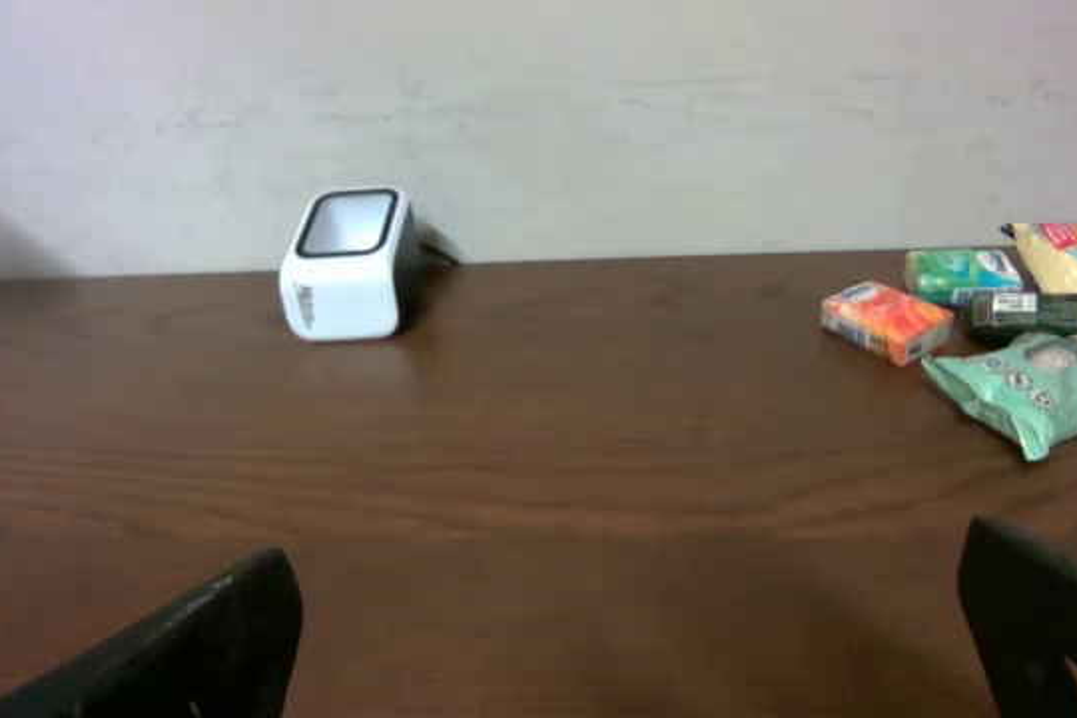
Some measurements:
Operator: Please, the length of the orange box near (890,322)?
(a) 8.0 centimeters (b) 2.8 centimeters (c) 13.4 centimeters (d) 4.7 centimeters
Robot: a
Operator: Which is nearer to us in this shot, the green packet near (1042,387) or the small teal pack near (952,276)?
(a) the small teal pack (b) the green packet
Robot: b
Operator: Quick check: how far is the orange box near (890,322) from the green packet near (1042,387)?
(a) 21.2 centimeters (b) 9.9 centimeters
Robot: b
